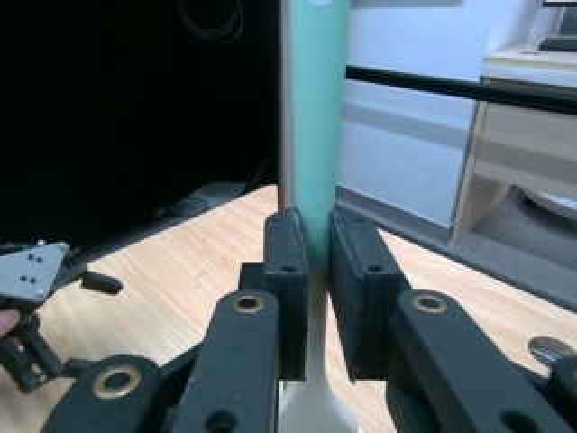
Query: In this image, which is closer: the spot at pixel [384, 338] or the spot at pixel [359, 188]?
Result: That's the spot at pixel [384, 338].
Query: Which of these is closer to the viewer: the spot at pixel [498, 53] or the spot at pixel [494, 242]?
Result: That would be the spot at pixel [498, 53].
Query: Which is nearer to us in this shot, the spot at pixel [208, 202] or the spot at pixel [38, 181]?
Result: Should be the spot at pixel [38, 181].
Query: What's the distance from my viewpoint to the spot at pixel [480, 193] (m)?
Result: Looks like 1.67 meters.
